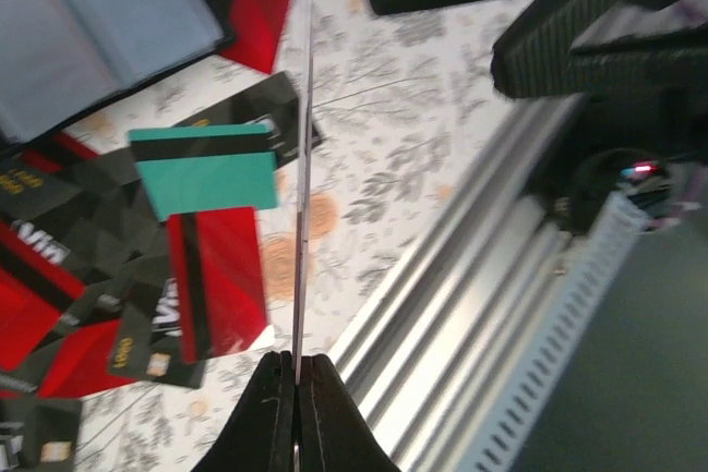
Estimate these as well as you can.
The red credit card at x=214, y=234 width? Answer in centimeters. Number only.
5.0
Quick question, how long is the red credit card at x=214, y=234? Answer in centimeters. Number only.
8.5
